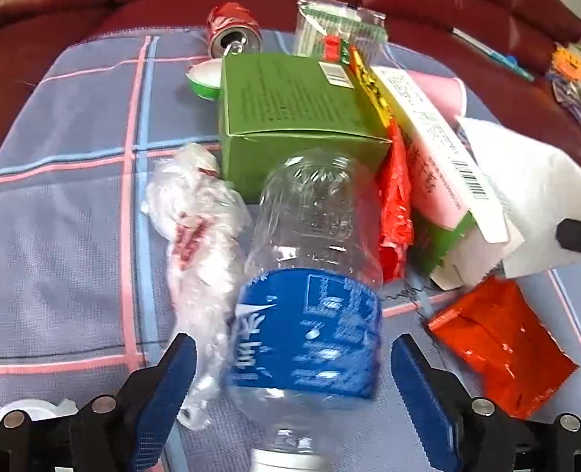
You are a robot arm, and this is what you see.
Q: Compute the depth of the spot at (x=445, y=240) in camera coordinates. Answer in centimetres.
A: 18.0cm
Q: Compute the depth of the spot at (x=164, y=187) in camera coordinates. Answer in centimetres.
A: 17.8cm
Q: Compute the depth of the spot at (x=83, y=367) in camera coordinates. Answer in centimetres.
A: 13.8cm
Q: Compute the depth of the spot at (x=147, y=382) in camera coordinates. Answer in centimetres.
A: 7.9cm
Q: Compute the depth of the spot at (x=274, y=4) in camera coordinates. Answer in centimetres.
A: 67.8cm
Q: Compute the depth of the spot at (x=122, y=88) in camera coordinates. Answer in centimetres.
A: 27.4cm
